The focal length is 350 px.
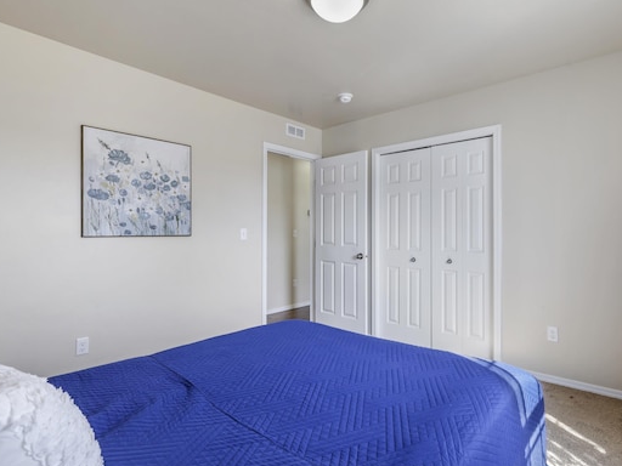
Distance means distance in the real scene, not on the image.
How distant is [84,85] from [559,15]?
3.14m

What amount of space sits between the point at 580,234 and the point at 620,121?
0.83 m

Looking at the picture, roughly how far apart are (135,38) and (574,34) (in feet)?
9.47

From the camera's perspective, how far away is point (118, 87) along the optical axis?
268cm

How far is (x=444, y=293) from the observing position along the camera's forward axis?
3.25 meters

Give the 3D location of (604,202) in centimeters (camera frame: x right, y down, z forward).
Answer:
(213, -22, 251)

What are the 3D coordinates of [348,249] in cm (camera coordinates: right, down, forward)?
(42, 19, 393)

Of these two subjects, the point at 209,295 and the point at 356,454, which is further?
the point at 209,295

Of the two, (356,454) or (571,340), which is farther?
(571,340)

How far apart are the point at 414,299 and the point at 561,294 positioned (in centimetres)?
121

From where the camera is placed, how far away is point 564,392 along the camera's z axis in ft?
8.33

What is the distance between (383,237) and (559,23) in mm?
2201

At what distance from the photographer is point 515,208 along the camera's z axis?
2.89 metres

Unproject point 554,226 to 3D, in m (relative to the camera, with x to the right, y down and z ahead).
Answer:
(1.91, -0.05, 2.72)

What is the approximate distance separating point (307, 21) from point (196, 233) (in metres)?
1.94

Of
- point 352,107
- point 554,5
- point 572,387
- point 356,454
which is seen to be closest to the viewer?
point 356,454

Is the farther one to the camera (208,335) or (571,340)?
(208,335)

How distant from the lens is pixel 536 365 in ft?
9.12

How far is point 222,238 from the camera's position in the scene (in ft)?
10.9

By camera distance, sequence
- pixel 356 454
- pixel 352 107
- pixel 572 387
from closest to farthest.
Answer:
pixel 356 454 < pixel 572 387 < pixel 352 107

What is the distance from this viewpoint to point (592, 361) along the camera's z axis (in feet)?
8.38

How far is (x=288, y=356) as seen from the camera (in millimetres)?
1583

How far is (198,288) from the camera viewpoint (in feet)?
10.3
